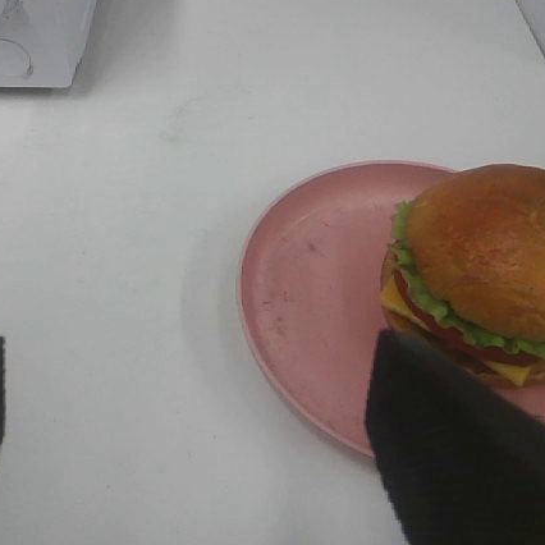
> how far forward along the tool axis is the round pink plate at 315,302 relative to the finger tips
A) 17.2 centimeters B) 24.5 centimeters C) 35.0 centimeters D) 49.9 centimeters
B
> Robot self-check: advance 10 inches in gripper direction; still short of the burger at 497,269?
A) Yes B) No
B
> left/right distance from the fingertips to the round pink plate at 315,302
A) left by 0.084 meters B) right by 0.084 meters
B
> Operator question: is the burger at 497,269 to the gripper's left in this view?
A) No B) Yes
A
